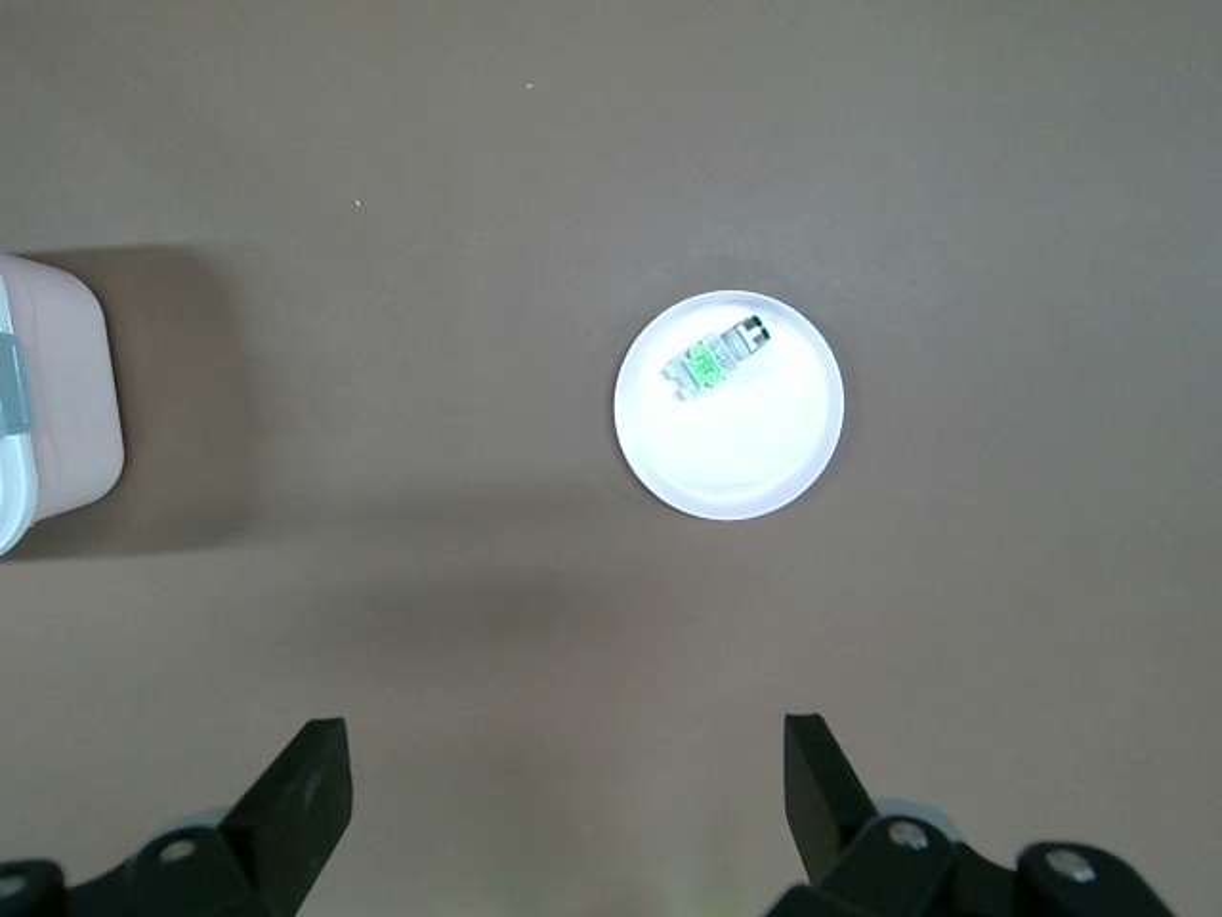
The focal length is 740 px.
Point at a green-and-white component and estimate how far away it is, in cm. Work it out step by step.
Position in the image: (707, 363)
Opposite edges: (678, 383), (764, 327)
Apparent span = √((764 - 678)² + (383 - 327)²) = 103 px
Actual span ≈ 8.0 cm
Depth = focal length · actual span / apparent span = 740 · 8.0 / 103 = 57.5 cm
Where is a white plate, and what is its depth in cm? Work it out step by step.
Position in the image: (732, 453)
Opposite edges: (615, 405), (842, 405)
Apparent span = 842 - 615 = 227 px
Actual span ≈ 18.3 cm
Depth = focal length · actual span / apparent span = 740 · 18.3 / 227 = 59.7 cm
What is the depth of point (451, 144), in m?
0.590
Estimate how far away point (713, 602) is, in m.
0.629
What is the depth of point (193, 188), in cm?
59.9
